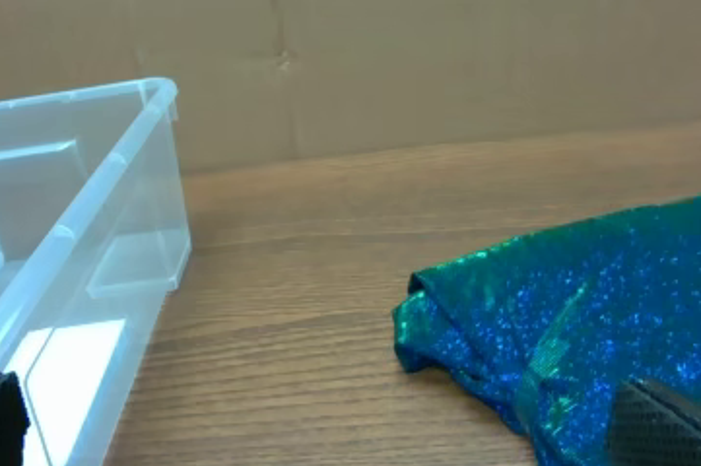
[request] In gripper-forward terms, how far away is the sparkly blue cloth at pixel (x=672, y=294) from the tips?
1. 1 inch 2. 4 inches 3. 8 inches 4. 2 inches
[reply] 3. 8 inches
[request] How big is the sideways gap from the hand to the sparkly blue cloth, and which way?
1. 7 inches left 2. 7 inches right
[reply] 2. 7 inches right
